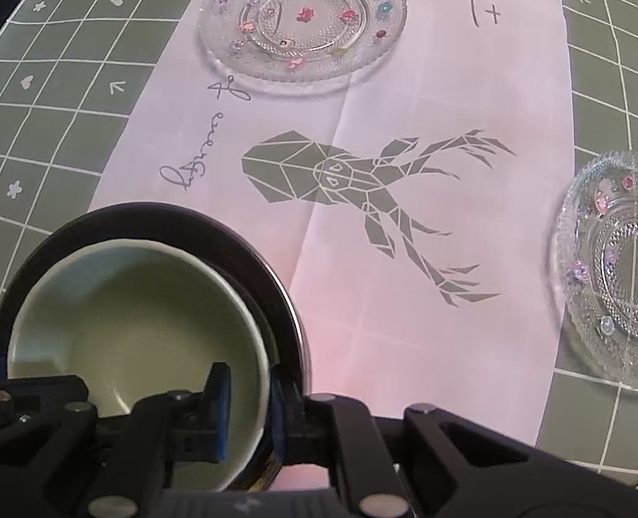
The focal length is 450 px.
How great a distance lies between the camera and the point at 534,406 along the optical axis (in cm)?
22.8

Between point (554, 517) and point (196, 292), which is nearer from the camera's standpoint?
point (554, 517)

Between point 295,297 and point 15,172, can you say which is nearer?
point 295,297

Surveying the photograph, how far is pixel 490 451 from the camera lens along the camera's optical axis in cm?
7.6

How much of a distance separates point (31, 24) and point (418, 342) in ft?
1.432

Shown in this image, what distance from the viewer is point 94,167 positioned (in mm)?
287

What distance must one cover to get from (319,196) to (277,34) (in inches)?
5.33

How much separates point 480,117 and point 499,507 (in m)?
0.268

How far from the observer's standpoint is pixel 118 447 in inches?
2.77

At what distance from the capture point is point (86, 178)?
0.935 ft

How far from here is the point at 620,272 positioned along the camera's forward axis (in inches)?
9.66

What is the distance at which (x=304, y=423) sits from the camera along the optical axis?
0.328ft

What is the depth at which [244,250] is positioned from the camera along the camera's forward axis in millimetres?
144

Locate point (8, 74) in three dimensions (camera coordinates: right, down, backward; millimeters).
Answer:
(-273, -171, -325)

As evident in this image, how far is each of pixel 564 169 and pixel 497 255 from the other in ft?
0.265

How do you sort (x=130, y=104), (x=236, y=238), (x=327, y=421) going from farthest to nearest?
(x=130, y=104) → (x=236, y=238) → (x=327, y=421)

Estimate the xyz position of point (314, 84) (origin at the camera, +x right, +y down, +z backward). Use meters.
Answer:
(0.000, -0.115, -0.293)
